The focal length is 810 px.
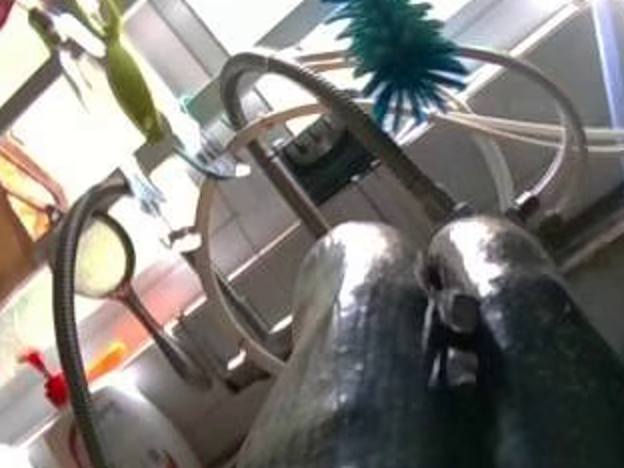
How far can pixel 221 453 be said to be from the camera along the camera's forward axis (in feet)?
2.295

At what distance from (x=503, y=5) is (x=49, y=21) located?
1.126ft

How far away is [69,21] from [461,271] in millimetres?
613

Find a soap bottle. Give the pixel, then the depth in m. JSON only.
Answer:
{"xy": [147, 451], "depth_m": 0.673}

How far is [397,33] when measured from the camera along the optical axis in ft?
1.342

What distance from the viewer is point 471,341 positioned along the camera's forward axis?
7.1 cm

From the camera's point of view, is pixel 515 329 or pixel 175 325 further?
pixel 175 325

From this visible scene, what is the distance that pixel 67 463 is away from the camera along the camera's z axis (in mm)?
680

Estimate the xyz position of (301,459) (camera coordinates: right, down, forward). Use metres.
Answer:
(-0.001, 0.017, 0.060)

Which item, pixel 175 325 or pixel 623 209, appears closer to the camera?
pixel 623 209

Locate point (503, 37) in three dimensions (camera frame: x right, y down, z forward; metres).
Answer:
(0.143, -0.147, 0.596)

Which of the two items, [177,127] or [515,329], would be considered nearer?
[515,329]

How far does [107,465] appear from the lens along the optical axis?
0.510 m

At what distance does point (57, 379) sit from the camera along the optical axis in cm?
69.4

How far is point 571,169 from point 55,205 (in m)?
0.459

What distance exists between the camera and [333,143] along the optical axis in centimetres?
62.0

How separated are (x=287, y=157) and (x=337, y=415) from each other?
559mm

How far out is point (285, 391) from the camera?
68mm
